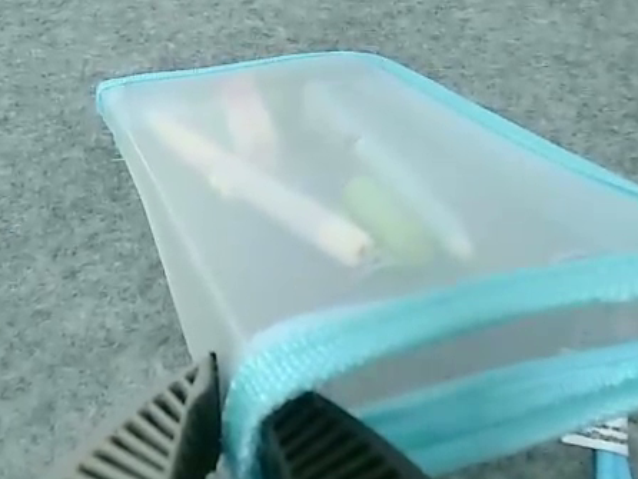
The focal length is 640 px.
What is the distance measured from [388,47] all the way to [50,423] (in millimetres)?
196

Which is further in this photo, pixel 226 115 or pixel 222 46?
pixel 222 46

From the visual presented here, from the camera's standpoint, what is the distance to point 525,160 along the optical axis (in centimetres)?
21.5

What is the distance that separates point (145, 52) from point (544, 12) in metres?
0.173

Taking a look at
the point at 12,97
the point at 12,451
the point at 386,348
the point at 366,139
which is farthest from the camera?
the point at 12,97

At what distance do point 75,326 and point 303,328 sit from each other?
0.397ft

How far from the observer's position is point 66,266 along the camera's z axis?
0.710ft

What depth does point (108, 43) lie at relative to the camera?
10.99 inches

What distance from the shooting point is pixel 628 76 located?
0.268 m

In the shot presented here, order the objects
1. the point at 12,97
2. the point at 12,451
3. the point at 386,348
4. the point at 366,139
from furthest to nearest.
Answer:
the point at 12,97, the point at 366,139, the point at 12,451, the point at 386,348

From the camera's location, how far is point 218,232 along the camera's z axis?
18.3cm

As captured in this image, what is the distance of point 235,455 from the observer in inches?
4.31

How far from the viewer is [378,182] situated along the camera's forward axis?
20.2cm

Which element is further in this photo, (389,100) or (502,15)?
(502,15)

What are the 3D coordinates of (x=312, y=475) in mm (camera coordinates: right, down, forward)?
(-1, 34, 91)

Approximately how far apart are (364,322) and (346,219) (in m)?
0.081

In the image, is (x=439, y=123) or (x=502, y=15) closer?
(x=439, y=123)

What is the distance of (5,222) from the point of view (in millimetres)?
226

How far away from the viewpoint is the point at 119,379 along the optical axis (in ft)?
0.638

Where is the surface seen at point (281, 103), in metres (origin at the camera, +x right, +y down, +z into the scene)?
(-0.014, -0.049, 0.235)

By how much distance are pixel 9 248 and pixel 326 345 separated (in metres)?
0.158

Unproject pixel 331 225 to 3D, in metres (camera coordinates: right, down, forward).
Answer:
(0.004, -0.004, 0.188)

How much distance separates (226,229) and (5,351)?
0.083 m
